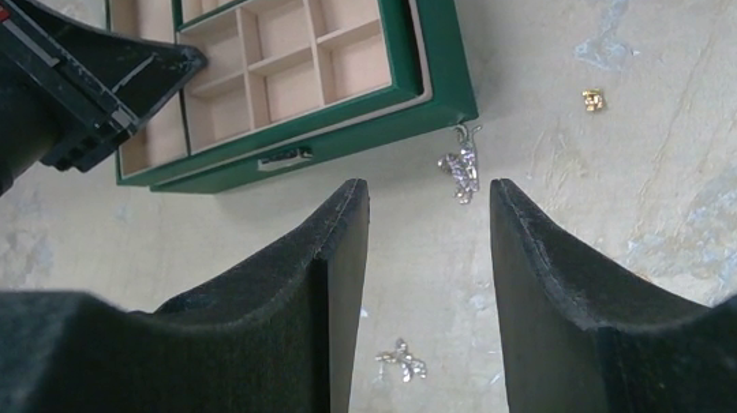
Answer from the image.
Query: Is the green jewelry box at (324, 32) positioned to the left or right of the gripper in this frame?
Result: Left
Query: Need depth of the green jewelry box at (324, 32) from the camera. (in metres)
Result: About 0.368 meters
